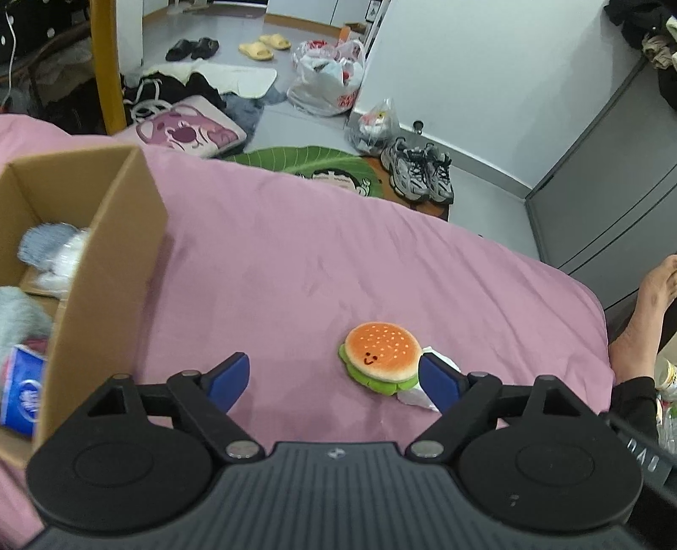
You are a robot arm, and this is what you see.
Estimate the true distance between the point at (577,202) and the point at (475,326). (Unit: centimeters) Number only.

113.1

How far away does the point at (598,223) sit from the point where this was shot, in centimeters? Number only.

82.8

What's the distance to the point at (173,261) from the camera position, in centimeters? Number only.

23.2

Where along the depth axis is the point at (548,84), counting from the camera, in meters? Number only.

0.802

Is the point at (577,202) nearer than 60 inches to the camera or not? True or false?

True

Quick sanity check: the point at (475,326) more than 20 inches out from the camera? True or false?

False

